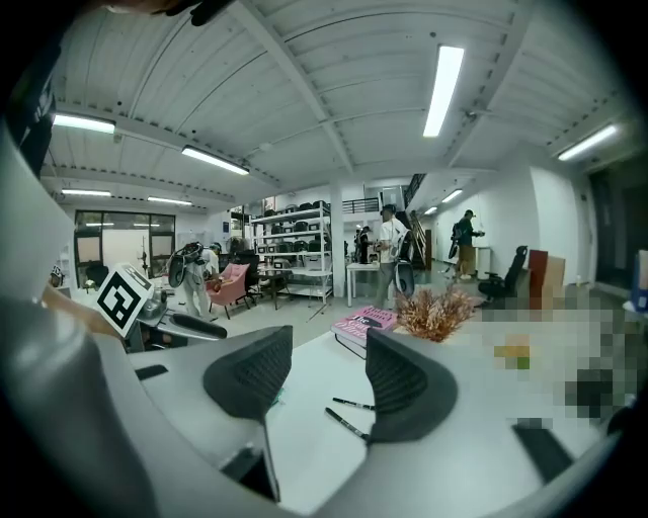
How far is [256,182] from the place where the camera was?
11.535ft

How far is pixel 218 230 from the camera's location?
509.4 cm

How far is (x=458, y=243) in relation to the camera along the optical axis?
2.643 metres

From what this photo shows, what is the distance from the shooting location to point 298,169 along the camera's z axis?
10.137ft

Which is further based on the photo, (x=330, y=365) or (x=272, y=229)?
(x=272, y=229)

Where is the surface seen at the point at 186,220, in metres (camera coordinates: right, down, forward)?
(-4.713, -1.230, 4.055)

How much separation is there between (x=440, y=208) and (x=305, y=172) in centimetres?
482.7

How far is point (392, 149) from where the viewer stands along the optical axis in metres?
2.315

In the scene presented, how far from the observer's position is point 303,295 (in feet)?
11.105

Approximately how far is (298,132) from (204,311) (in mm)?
3161

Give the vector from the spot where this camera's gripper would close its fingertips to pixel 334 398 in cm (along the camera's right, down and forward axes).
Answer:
(2.7, 29.5, 19.0)

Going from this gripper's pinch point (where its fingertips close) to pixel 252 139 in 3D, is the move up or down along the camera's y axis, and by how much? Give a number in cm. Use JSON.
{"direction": "up", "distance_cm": 187.4}

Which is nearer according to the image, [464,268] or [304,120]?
[304,120]

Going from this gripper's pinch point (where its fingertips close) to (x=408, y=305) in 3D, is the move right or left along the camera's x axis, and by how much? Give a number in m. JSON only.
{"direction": "right", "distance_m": 0.238}

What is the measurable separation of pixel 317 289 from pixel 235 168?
2781 mm

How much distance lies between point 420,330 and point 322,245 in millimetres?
2555

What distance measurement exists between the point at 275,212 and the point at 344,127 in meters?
2.307

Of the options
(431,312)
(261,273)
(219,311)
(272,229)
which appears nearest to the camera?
(431,312)

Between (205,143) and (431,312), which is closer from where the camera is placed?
(431,312)

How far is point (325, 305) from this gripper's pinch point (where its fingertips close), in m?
2.878

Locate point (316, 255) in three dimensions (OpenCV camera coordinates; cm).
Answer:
(-19.8, -1.8, 304.5)

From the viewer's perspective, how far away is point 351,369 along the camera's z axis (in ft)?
1.311

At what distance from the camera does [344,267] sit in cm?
328.8

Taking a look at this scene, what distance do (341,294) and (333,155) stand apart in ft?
9.343

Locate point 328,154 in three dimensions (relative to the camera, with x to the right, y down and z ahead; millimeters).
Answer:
(42, -1909, 2555)

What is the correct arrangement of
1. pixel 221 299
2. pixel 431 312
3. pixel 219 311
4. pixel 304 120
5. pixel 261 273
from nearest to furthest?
pixel 431 312, pixel 304 120, pixel 221 299, pixel 219 311, pixel 261 273

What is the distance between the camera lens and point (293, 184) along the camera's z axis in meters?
3.514
